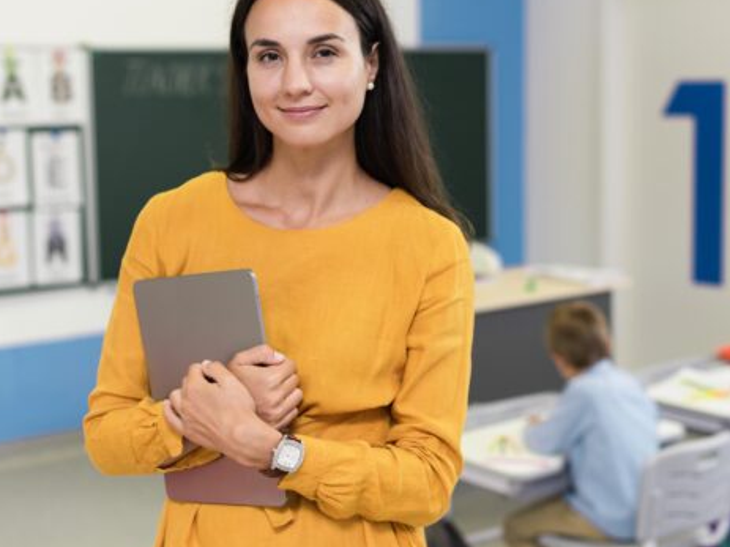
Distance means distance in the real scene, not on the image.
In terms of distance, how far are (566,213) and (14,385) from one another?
333 cm

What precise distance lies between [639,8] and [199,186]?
233 inches

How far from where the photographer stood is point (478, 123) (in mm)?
7133

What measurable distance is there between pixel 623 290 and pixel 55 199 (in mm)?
3166

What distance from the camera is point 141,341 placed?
139 centimetres

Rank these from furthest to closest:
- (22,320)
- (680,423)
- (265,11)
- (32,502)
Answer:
(22,320), (680,423), (32,502), (265,11)

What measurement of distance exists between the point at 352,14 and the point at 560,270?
431cm

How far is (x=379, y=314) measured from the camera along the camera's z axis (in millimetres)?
1375

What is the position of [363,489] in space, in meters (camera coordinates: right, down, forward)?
(0.00, 0.21, 1.31)

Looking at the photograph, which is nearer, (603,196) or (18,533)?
(18,533)

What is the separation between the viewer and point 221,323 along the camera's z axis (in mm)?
1322

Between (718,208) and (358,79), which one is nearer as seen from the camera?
(358,79)

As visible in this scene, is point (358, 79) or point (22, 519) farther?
point (22, 519)

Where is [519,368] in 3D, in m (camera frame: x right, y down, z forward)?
(0.60, 0.37, 5.11)

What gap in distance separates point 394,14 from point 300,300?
17.9 feet

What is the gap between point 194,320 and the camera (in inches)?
52.1

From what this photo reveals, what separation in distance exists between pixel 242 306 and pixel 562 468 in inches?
92.6

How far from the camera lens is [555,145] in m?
7.41

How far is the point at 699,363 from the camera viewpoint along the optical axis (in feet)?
15.1

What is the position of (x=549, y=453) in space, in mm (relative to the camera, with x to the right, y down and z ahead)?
(492, 479, 3506)

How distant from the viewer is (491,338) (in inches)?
196

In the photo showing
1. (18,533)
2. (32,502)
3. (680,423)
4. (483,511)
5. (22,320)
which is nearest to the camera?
(18,533)

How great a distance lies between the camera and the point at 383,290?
1.38m
